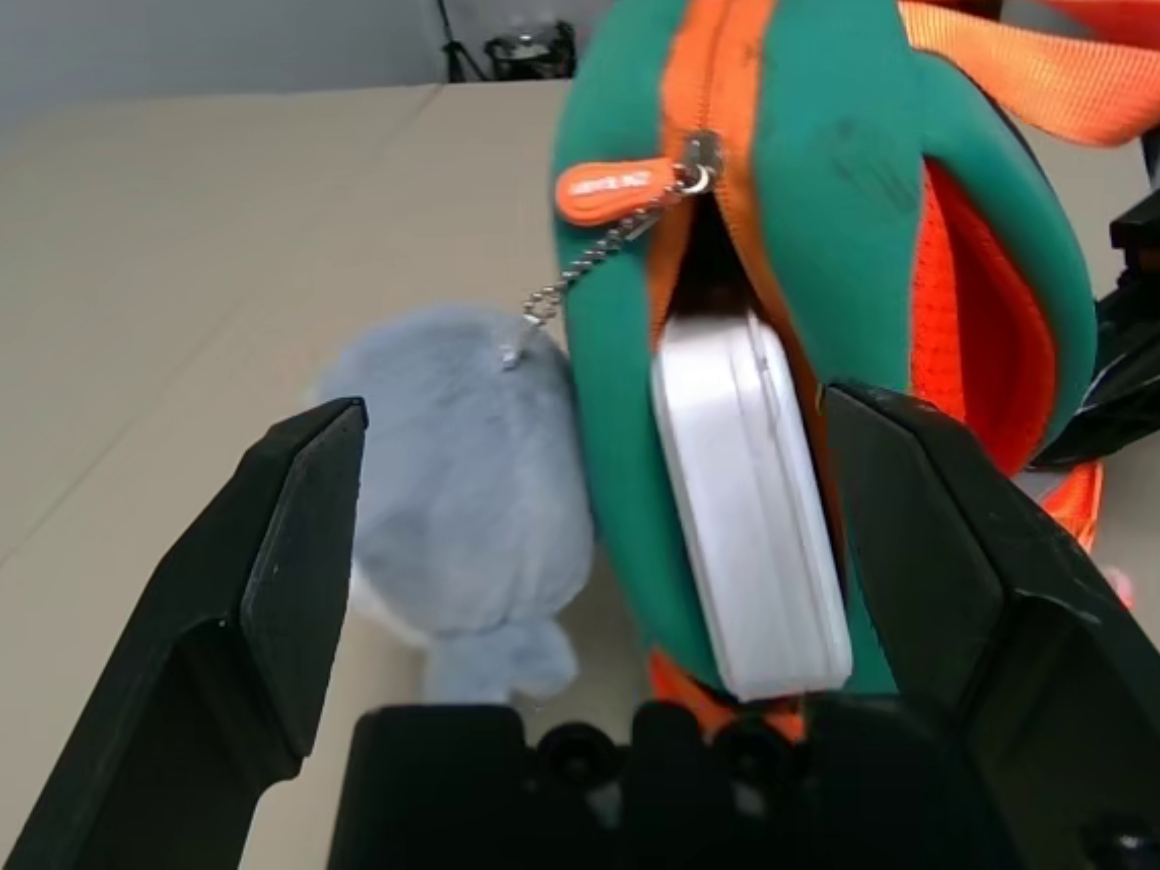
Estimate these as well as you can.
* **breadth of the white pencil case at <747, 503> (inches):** 1.2
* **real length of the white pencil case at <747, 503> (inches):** 3.4
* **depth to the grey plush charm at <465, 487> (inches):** 7.3
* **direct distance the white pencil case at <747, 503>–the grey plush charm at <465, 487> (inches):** 2.5
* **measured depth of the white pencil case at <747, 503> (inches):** 6.8
